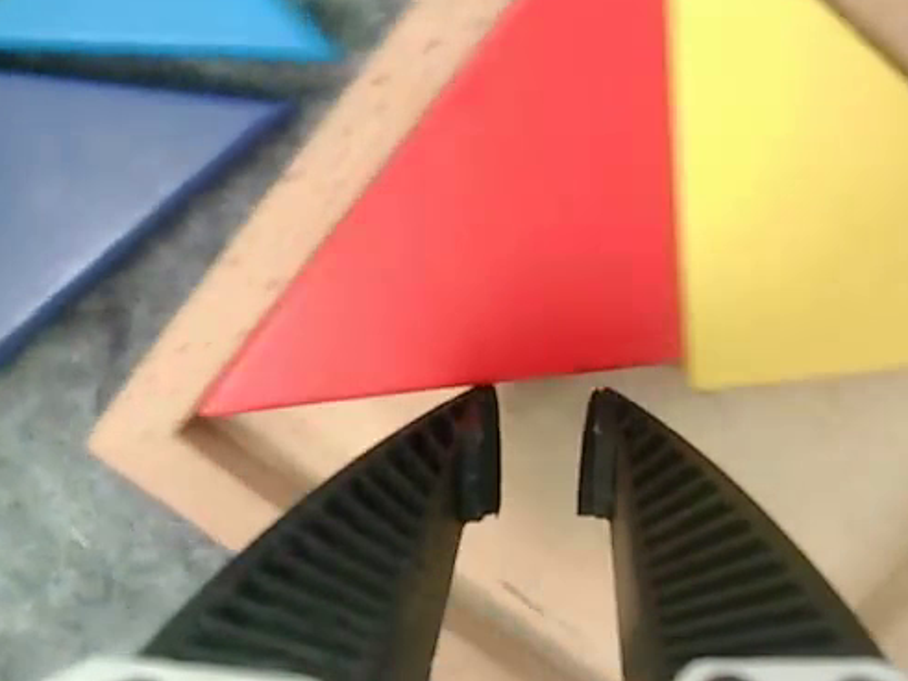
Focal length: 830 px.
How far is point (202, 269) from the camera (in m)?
0.122
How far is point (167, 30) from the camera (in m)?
0.106
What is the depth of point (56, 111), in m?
0.108
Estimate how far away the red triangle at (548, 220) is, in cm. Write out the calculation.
Real span ≈ 4.3 cm
Opposite edges: (421, 121), (678, 322)
Apparent span = √((678 − 421)² + (322 − 121)²) = 326 px
Distance = focal length × real span / apparent span = 830 × 4.3 / 326 = 10.9 cm
